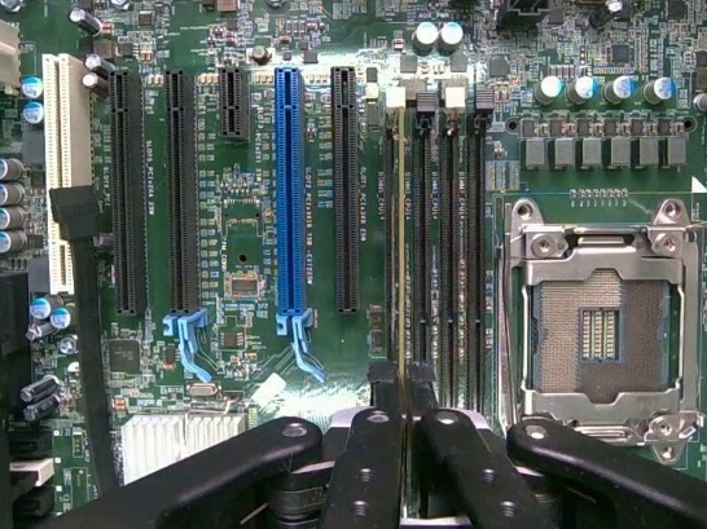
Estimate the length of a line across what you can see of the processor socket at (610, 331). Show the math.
Physical size ≈ 6.8 cm
Edge pixels: (521, 331), (698, 331)
Size in pixels = 698 − 521 = 177 px
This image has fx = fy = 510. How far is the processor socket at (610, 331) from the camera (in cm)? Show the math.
Distance from the camera = focal length × physical size ÷ size in pixels = 510 × 6.8 ÷ 177 = 19.6 cm
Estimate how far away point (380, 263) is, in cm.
19.5
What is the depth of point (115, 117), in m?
0.19
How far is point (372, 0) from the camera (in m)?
0.19
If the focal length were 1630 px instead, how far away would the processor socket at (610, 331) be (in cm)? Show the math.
Distance from the camera = focal length × physical size ÷ size in pixels = 1630 × 6.8 ÷ 177 = 62.6 cm
